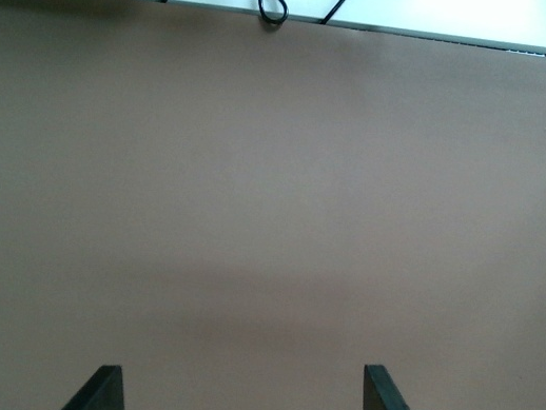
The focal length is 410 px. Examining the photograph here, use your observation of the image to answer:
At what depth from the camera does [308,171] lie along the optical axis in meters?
0.56

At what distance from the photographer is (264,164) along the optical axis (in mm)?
564

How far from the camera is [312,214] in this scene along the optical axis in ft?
1.86

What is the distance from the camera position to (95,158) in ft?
1.84

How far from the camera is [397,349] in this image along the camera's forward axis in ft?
1.86

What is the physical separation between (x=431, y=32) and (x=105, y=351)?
0.63m

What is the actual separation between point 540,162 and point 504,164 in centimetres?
5.1

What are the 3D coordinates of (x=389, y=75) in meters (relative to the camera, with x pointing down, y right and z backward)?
(-0.178, 0.160, -0.568)

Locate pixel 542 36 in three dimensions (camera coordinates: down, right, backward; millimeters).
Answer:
(-233, 372, -571)

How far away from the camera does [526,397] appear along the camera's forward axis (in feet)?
1.88

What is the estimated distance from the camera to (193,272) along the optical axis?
1.846 ft

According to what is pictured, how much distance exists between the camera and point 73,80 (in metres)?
0.56

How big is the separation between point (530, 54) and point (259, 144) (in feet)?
1.30

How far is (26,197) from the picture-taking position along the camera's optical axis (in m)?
0.56

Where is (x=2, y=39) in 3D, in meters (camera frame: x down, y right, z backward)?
(-0.226, -0.369, -0.558)

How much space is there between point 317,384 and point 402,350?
0.13 m

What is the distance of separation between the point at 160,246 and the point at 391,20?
1.458 ft

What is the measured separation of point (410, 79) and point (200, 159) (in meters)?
0.31
